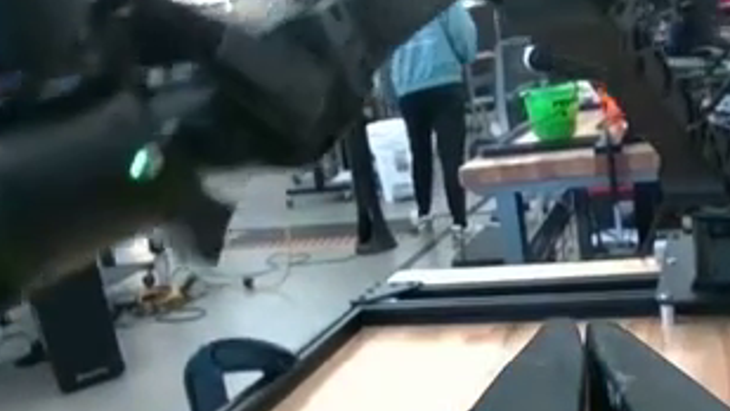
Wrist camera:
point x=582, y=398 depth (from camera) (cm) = 8
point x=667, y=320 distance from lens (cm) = 65
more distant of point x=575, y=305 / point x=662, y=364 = point x=575, y=305
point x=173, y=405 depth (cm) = 305
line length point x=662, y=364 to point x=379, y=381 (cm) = 59
